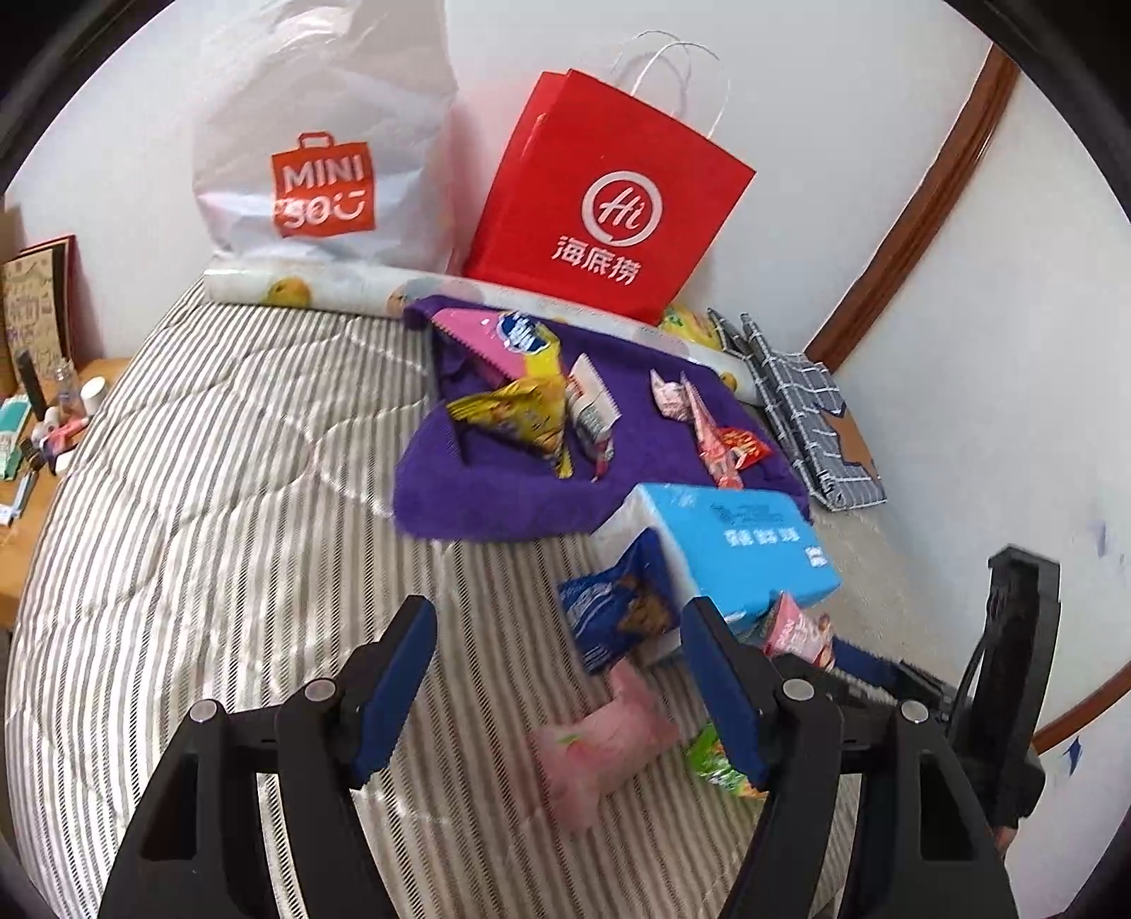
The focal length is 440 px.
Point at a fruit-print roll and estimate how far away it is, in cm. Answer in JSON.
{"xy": [297, 290], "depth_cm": 28.3}
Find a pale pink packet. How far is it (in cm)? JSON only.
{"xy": [601, 743], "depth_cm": 15.2}
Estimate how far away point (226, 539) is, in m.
0.17
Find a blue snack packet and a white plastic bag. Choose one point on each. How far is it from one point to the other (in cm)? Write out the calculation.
Blue snack packet: pixel (616, 609), depth ≈ 20.4 cm
White plastic bag: pixel (319, 156), depth ≈ 22.4 cm
Gap across the image ≈ 38.4 cm
Depth gap = 22.4 − 20.4 = 2.0 cm
Straight-line distance = √(gap across the image² + depth gap²) = √(38.4² + 2.0²) = 38.5 cm
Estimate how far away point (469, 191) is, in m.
0.41
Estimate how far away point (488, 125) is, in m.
0.34
